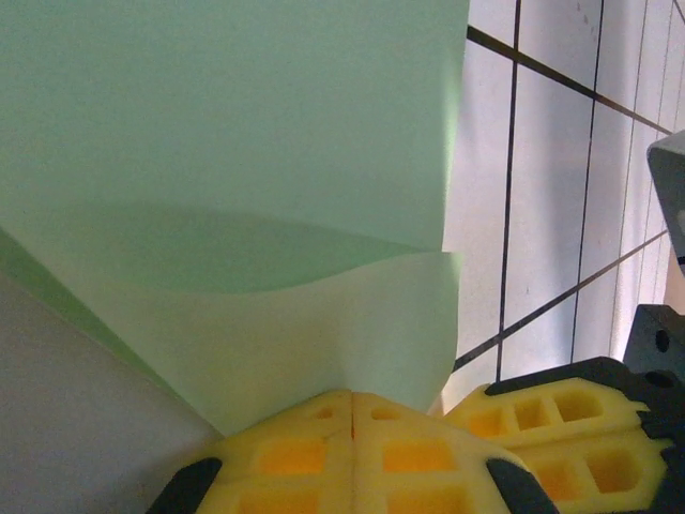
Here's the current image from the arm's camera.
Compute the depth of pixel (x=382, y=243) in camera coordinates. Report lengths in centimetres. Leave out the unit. 10.1
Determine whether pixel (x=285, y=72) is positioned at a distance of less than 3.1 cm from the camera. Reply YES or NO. NO
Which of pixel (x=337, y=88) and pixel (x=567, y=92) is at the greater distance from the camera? pixel (x=567, y=92)
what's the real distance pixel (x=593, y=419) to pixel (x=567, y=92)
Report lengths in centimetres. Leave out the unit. 14.3
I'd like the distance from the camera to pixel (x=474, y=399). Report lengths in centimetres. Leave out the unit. 12.4
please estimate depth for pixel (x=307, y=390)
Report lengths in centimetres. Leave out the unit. 8.6
